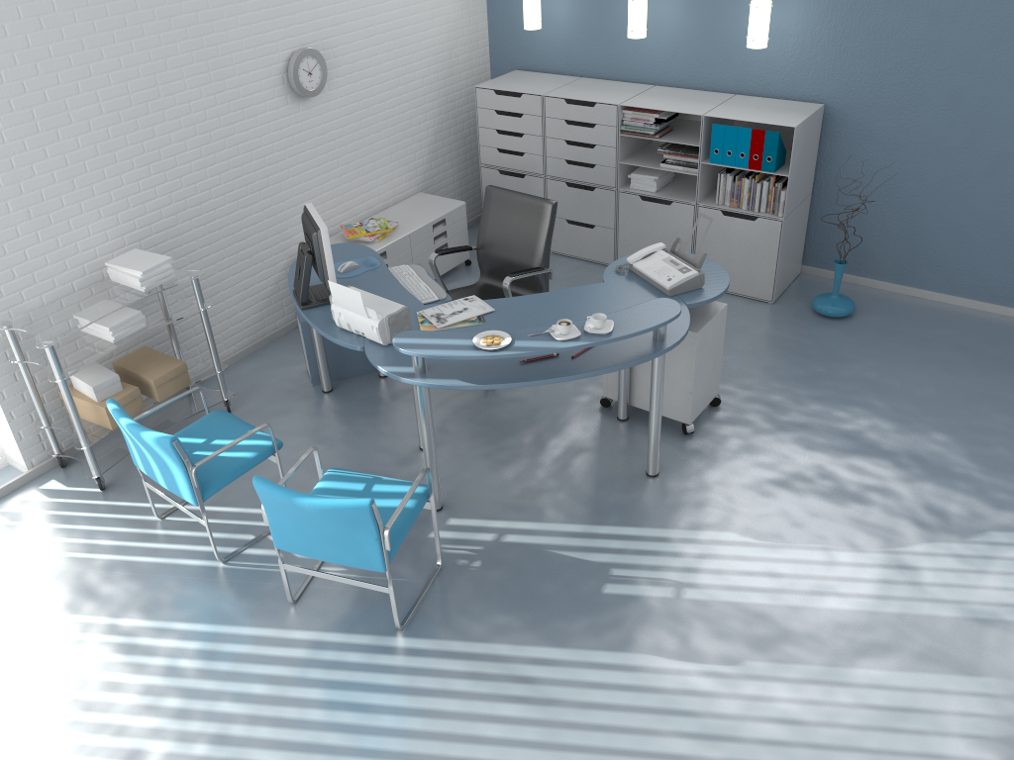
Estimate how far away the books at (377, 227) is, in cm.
570.6
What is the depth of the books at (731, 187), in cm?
556.3
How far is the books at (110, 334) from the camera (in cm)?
434.4
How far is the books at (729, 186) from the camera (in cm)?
557.5
